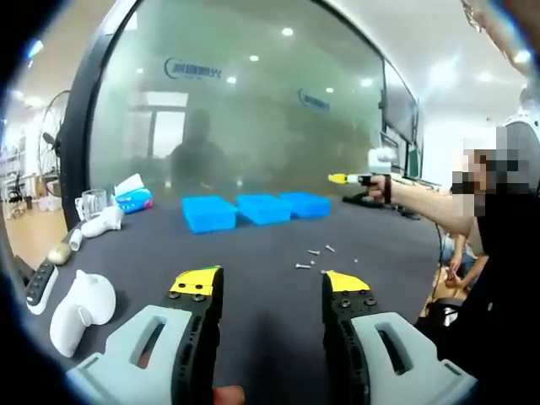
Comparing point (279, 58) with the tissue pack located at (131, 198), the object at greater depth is point (279, 58).
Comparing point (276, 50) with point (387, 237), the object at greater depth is point (276, 50).
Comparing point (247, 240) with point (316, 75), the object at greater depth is point (316, 75).
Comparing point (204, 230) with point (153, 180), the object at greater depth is point (153, 180).
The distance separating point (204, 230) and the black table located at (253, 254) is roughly 13 cm.
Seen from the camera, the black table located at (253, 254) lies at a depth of 37 cm.
